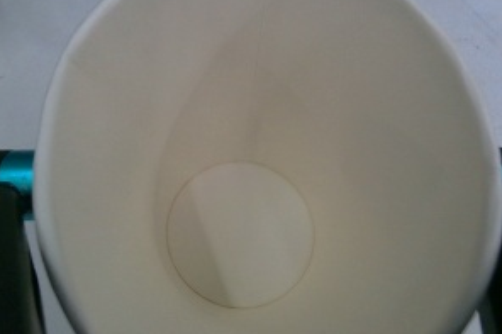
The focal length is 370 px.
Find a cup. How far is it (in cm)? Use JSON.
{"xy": [258, 161], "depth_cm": 12.0}
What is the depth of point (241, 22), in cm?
8.4
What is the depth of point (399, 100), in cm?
7.7
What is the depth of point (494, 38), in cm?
18.4
